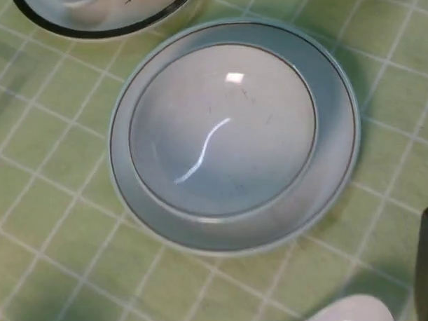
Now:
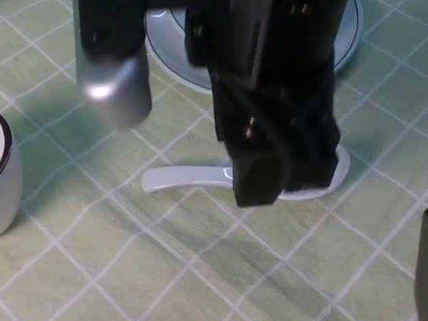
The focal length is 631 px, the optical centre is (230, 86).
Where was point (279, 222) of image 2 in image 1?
out of view
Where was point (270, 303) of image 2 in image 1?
out of view
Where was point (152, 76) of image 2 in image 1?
[141, 234]
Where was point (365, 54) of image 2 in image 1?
[369, 138]
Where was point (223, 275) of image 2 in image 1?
out of view
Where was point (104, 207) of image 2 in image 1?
out of view
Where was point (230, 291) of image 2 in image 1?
out of view
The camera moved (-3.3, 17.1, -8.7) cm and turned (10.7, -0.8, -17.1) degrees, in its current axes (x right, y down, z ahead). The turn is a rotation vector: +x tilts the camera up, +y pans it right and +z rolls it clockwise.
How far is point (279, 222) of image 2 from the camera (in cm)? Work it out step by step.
Match in image 1: out of view, so can't triangulate
Depth: about 42.6 cm
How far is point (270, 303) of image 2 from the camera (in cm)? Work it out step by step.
Match in image 1: out of view, so can't triangulate
Depth: about 38.7 cm
